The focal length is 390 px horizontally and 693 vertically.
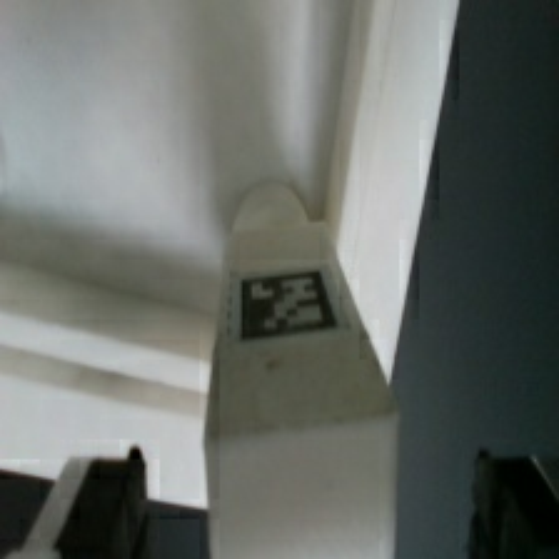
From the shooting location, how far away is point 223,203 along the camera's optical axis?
152mm

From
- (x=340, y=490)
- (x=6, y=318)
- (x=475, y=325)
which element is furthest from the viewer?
(x=475, y=325)

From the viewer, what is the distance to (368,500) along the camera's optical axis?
65mm

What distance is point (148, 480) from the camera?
14.0 cm

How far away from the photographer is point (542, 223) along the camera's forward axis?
6.78 inches

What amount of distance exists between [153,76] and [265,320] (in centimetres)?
8.5

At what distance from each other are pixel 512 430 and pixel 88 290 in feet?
0.628

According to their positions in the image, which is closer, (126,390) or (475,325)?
(126,390)

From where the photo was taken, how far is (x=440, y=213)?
0.166 metres

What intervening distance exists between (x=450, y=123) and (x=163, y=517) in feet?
0.508

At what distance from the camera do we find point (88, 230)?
14.8cm

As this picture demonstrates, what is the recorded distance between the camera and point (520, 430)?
19.0 cm

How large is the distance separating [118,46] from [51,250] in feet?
0.164

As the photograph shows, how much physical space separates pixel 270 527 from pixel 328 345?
22 millimetres

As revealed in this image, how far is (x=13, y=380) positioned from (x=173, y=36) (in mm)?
84

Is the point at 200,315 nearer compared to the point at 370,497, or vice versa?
the point at 370,497

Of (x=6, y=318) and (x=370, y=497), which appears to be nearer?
(x=370, y=497)

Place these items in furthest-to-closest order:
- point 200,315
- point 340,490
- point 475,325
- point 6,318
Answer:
point 475,325 > point 200,315 > point 6,318 > point 340,490

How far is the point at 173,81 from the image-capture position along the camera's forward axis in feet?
0.468

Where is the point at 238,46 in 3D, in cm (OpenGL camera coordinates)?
(-1.6, 4.7, -14.3)

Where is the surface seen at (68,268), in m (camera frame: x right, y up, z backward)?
(-0.081, 0.001, -0.149)

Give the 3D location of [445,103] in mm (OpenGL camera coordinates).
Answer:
(65, 39, -158)

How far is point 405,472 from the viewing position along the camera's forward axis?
18.7 cm
